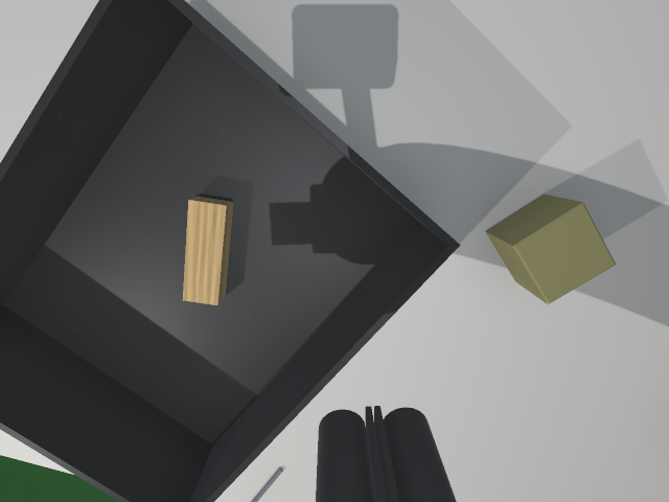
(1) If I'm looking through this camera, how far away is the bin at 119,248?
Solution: 28.3 cm
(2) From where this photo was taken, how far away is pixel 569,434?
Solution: 32.7 cm
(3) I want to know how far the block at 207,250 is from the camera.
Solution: 26.3 cm
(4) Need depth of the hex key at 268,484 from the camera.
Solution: 33.6 cm
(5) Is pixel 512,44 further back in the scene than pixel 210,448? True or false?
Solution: false
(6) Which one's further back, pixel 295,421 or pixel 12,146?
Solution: pixel 295,421
